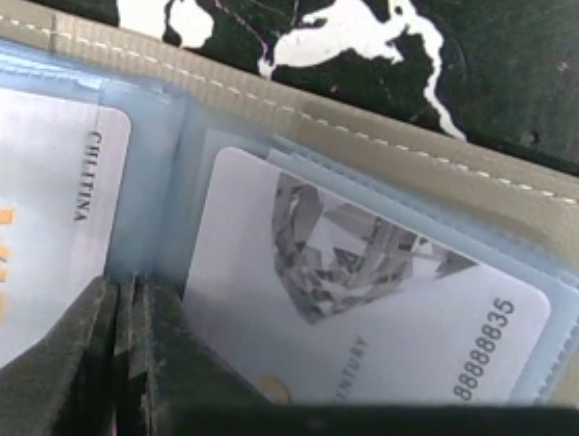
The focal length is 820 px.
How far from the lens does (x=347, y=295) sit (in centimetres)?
12.8

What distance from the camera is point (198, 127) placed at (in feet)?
0.432

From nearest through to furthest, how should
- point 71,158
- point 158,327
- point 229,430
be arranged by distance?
1. point 229,430
2. point 158,327
3. point 71,158

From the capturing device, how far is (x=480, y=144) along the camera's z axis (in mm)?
126

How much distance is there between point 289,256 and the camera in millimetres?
130

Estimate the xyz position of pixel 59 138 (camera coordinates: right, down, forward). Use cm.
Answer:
(-3.8, -1.3, 12.9)

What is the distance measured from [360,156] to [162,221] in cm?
3.5

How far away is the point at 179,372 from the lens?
93 mm

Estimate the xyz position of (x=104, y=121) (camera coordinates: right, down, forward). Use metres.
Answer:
(-0.030, -0.016, 0.129)

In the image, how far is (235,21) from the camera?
127mm

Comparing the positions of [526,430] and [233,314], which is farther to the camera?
[233,314]

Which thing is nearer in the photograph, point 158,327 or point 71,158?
point 158,327

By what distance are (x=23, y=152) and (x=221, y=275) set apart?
0.127 ft

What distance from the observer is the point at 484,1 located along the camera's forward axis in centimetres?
11.7

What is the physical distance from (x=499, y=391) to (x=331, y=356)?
26 millimetres

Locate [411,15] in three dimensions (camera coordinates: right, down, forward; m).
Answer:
(0.017, -0.029, 0.120)

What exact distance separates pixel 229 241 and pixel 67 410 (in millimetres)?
57

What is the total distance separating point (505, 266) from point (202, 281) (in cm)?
4.9

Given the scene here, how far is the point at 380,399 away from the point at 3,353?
0.070 meters

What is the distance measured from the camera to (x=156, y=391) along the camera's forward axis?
0.087m

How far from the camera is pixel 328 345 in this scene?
13.2 cm

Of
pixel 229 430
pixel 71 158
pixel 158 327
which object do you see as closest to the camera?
pixel 229 430

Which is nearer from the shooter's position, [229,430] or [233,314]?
[229,430]
